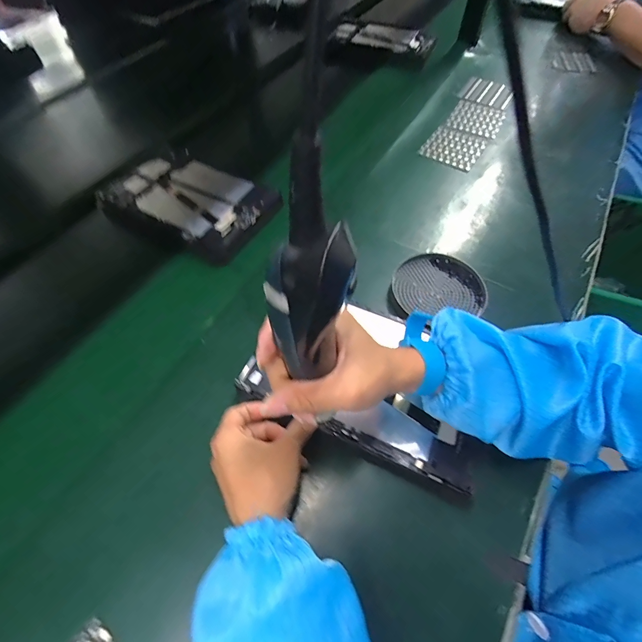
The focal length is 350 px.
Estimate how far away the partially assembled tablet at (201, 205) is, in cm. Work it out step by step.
Edges: (111, 183), (253, 236)
Physical span ≈ 22.8 cm
Apparent span = √((253 − 111)² + (236 − 183)²) = 152 px
Depth = focal length × physical span ÷ apparent span = 350 × 22.8 ÷ 152 = 52.5 cm
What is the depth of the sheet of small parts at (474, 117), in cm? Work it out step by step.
Edges: (451, 112), (501, 127)
Physical span ≈ 9.7 cm
Apparent span = √((501 − 451)² + (127 − 112)²) = 52 px
Depth = focal length × physical span ÷ apparent span = 350 × 9.7 ÷ 52 = 65.3 cm
